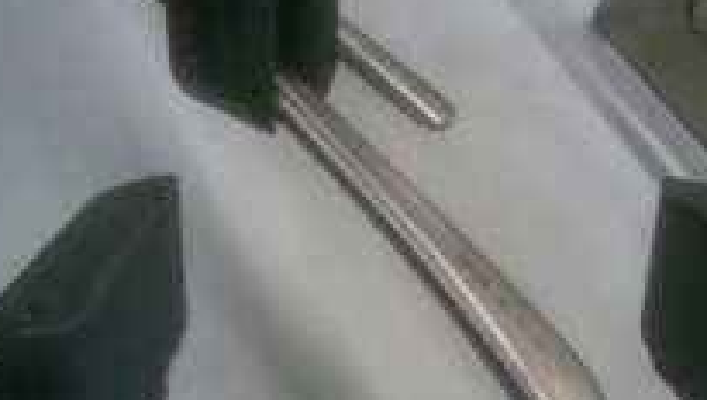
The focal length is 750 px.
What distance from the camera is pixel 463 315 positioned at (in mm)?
140

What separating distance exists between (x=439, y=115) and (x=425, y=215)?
0.313ft

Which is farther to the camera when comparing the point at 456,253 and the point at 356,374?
the point at 356,374

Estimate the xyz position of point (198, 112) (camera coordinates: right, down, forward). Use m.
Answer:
(-0.046, -0.026, 0.223)

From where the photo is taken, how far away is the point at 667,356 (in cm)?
9.7

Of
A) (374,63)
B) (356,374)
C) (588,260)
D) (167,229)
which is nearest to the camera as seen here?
(167,229)

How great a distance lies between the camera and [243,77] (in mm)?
145

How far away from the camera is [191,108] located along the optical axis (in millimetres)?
223

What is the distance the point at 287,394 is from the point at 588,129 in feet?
0.450

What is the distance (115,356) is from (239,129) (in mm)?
153

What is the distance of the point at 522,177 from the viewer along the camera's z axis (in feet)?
0.765

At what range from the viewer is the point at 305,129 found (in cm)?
15.9

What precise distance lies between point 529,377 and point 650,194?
128 mm

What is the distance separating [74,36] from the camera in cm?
23.1

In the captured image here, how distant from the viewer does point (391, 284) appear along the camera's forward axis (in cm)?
20.2

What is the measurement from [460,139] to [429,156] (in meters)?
0.013

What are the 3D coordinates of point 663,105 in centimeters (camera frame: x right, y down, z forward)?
(11.0, -3.4, 26.5)

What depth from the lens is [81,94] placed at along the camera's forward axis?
0.715ft

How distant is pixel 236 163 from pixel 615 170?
121mm

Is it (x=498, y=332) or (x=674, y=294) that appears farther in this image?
(x=498, y=332)

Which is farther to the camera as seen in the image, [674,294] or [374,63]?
[374,63]

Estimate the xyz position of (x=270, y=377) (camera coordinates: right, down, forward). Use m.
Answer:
(-0.020, 0.042, 0.180)

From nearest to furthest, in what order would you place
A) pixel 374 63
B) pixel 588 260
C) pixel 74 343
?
pixel 74 343, pixel 588 260, pixel 374 63
